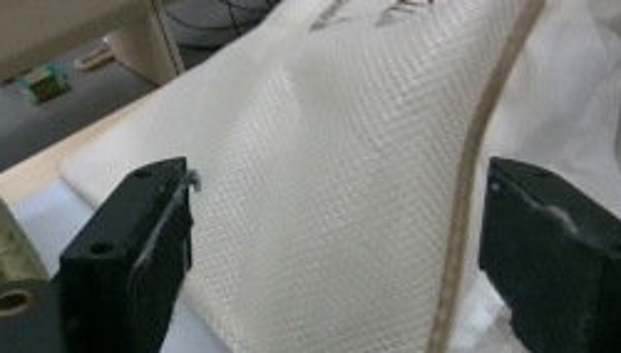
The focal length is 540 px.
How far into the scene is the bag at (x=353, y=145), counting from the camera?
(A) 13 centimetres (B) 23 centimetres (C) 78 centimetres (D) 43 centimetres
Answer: (B)
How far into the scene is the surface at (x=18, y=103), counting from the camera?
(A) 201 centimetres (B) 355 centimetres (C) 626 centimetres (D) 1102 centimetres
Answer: (A)
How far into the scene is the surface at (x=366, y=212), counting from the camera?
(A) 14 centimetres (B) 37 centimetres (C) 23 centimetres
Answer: (C)
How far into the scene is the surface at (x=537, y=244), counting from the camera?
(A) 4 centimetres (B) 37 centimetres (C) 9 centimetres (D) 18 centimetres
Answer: (C)
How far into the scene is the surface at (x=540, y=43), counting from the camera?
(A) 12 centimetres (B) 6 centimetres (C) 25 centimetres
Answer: (C)
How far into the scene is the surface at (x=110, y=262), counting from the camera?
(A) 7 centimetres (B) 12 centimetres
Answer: (A)
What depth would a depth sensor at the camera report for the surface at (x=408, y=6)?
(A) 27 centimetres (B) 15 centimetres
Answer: (A)
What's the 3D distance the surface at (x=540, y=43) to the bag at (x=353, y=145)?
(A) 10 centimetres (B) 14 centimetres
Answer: (A)
